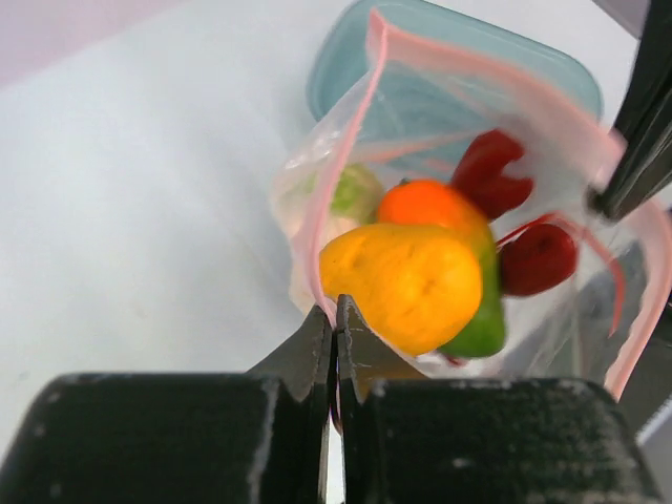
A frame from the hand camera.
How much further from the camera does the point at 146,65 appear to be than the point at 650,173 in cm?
Depth difference is 44.4 cm.
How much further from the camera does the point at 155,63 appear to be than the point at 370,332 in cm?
Depth difference is 48.9 cm.
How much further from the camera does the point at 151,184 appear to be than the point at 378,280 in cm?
Depth difference is 36.0 cm.
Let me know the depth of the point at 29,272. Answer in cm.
49.3 cm.
